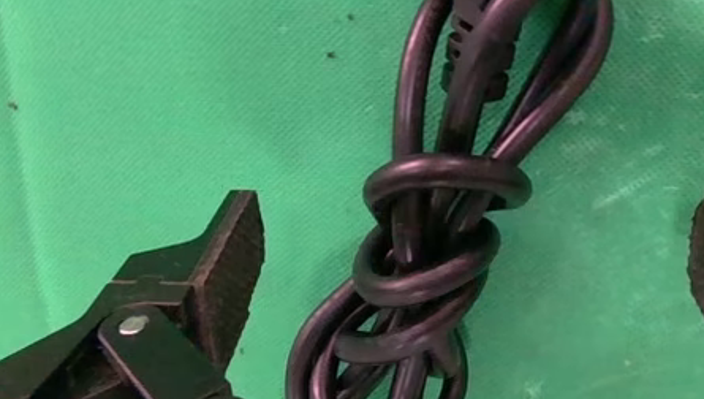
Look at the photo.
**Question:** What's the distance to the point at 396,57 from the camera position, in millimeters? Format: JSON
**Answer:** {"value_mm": 173}

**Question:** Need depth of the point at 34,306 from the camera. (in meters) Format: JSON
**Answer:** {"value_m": 0.244}

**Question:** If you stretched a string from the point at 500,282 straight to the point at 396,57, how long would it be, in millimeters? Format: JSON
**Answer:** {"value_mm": 67}

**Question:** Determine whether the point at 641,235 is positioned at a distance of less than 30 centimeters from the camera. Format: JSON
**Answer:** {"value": true}

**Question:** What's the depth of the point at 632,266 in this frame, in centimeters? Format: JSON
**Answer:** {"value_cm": 17.3}

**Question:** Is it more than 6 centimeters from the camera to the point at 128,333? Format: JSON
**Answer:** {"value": true}

